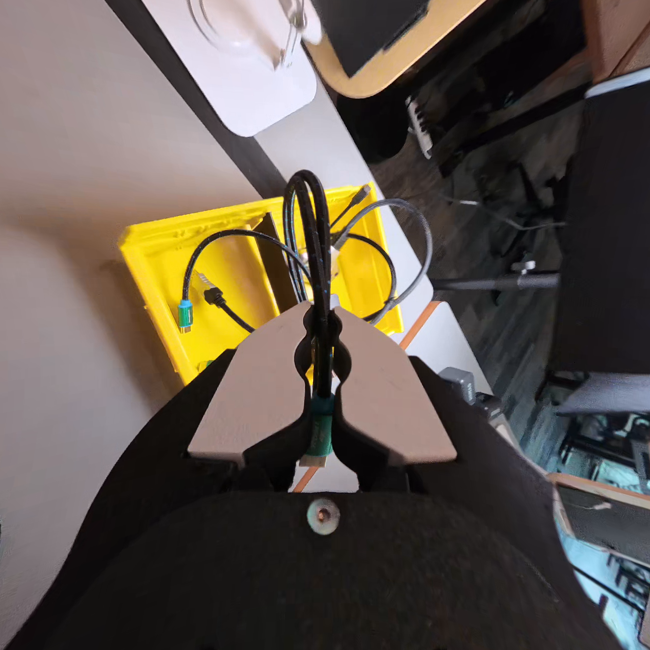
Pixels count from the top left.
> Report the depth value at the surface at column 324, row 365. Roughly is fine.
about 12 centimeters
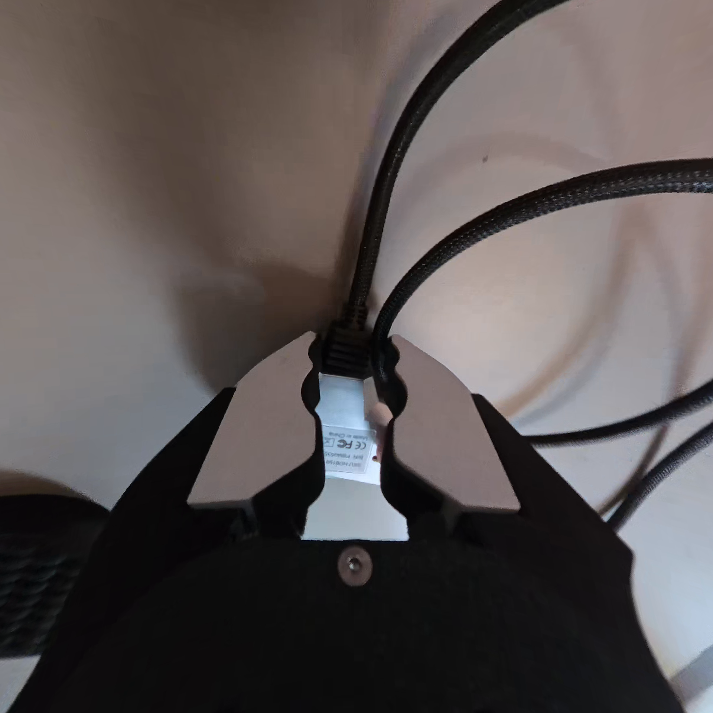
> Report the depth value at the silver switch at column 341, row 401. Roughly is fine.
about 14 centimeters
